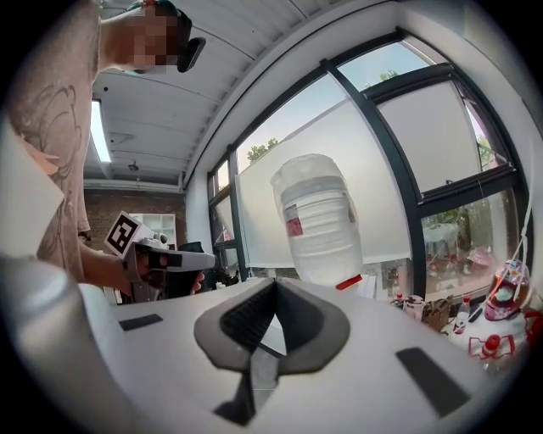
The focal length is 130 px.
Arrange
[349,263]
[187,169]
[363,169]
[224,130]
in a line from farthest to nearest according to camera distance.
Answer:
1. [187,169]
2. [224,130]
3. [363,169]
4. [349,263]

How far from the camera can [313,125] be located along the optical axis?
956 mm

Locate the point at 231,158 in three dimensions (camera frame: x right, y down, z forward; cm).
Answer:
(-65.8, -83.5, 176.7)

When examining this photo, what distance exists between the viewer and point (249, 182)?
1.55 m

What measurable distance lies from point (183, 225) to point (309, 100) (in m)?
3.33

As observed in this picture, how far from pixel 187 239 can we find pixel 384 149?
3.50 m

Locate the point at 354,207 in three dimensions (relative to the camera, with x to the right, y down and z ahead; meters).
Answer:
(0.261, -0.026, 0.388)

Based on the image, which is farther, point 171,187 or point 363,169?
point 171,187

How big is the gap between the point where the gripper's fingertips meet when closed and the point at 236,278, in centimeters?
184.1

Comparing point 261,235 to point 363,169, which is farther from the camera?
point 261,235

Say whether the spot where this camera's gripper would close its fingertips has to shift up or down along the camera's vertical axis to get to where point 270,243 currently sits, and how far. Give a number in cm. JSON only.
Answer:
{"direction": "down", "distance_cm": 24.4}

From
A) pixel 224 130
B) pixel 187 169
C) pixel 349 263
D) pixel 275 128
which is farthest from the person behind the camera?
pixel 187 169

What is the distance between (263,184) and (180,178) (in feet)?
7.99

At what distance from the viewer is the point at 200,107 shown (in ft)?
4.20

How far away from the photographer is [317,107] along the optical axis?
921 mm

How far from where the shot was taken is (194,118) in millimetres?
1411

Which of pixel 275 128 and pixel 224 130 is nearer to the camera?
pixel 275 128

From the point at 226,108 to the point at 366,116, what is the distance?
1.51 meters

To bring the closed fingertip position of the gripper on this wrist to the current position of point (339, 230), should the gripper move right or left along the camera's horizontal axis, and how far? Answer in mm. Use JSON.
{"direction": "right", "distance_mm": 189}

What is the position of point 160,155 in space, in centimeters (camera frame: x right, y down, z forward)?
(-217.0, -112.7, 182.4)

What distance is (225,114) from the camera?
1342 mm

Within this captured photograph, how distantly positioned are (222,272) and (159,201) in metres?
2.32

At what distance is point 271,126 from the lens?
131.0 cm

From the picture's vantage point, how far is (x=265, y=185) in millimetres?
1348

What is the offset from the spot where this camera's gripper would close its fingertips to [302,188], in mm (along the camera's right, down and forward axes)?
(90, -134, 280)

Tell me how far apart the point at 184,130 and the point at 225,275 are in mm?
2333

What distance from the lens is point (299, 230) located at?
38.9 cm
